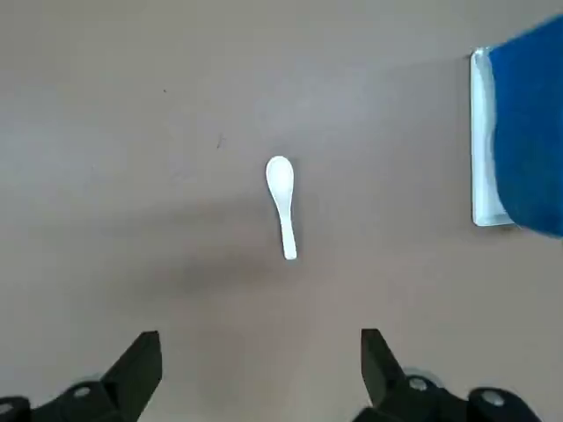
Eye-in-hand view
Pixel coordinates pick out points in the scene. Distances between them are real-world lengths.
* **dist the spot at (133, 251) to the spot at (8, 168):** 20 cm
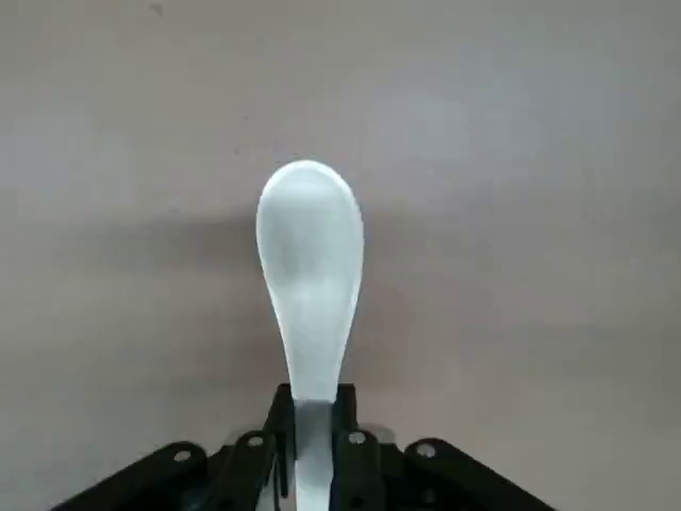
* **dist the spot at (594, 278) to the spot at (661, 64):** 12 cm
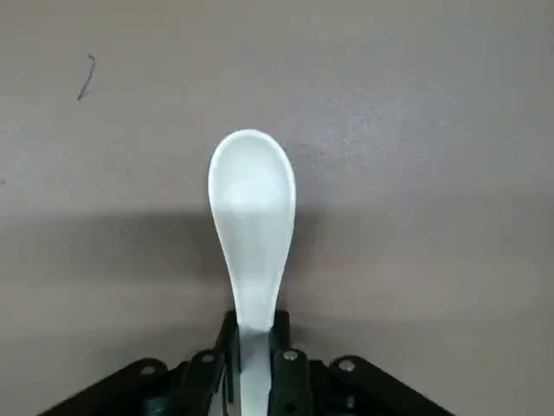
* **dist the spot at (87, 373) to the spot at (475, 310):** 18 cm
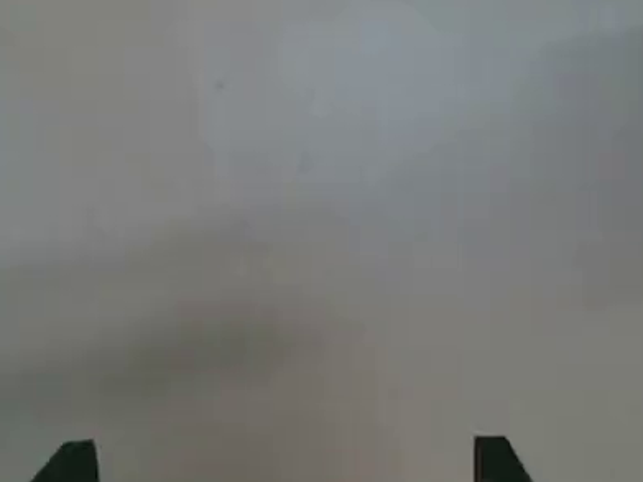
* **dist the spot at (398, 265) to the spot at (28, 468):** 39 cm
